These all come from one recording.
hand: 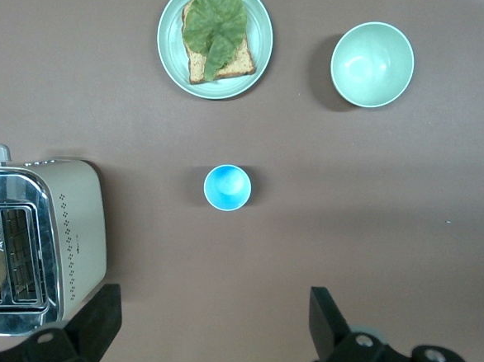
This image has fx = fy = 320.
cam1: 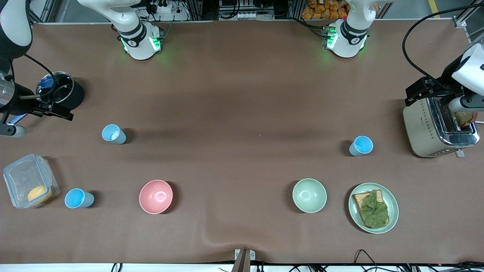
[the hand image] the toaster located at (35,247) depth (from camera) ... 17.9 in
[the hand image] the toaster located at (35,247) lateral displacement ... Left by 10.9 in
